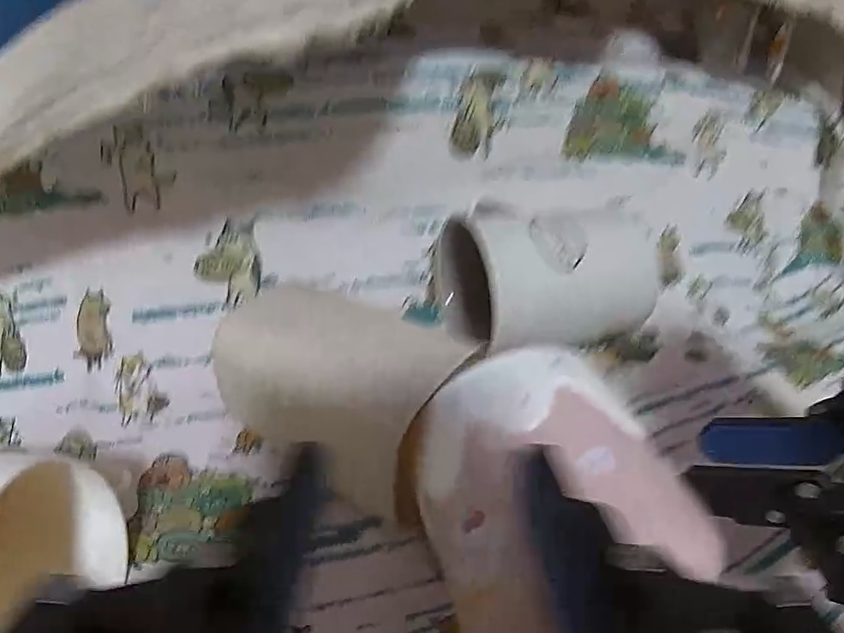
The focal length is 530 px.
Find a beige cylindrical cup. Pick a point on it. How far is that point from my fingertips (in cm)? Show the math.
Where the fingertips would meet: pixel (417, 457), depth ≈ 13.1 cm
Beige cylindrical cup: pixel (517, 279), depth ≈ 24.6 cm
Forward = object depth − fingertip depth = 24.6 − 13.1 = 11.5 cm
Right of the fingertips ≈ 4.7 cm
Down from the fingertips ≈ -5.4 cm
Total distance = √(forward² + right² + down²) = √(11.5² + 4.7² + (-5.4)²) = 13.5 cm
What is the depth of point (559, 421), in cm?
13.9
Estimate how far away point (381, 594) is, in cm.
18.2
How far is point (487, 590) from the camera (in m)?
0.115
